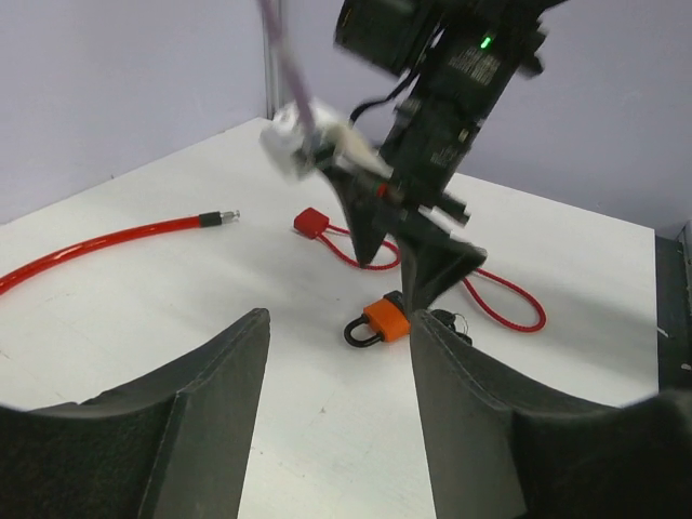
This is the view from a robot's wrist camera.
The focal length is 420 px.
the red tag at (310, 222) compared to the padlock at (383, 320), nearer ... padlock
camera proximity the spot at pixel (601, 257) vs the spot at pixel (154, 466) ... spot at pixel (154, 466)
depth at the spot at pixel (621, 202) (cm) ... 63.8
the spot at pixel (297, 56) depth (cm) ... 78.5
